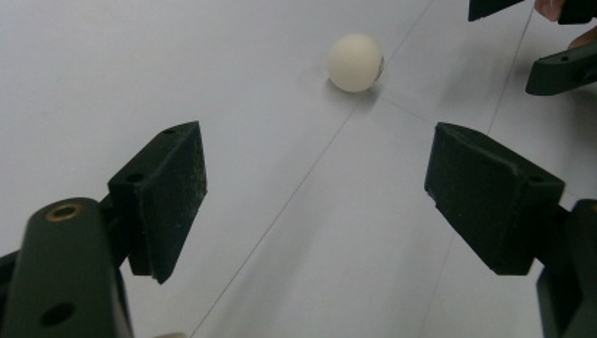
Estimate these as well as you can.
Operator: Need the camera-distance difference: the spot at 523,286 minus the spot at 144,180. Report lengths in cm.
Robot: 10 centimetres
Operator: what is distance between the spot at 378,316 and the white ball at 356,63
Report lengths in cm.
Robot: 15 centimetres
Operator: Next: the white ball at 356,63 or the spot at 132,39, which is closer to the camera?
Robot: the white ball at 356,63
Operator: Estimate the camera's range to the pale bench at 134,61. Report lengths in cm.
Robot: 23 centimetres
